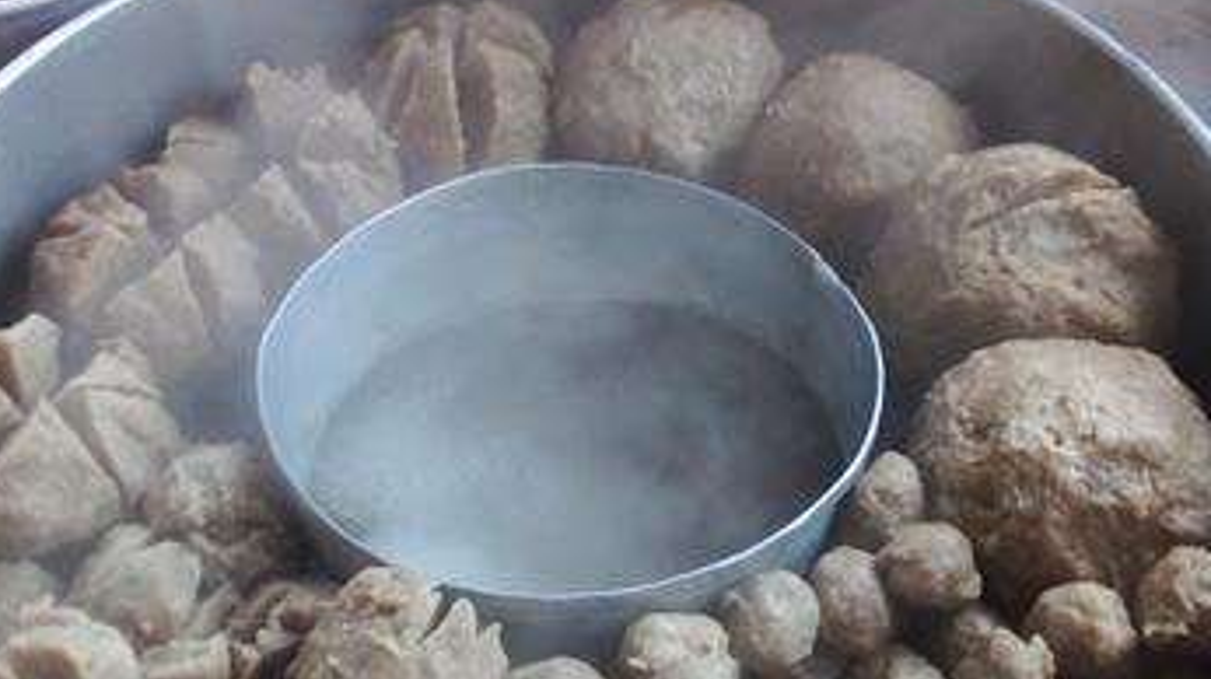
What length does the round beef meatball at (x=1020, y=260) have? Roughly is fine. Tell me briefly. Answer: Roughly 9 centimetres.
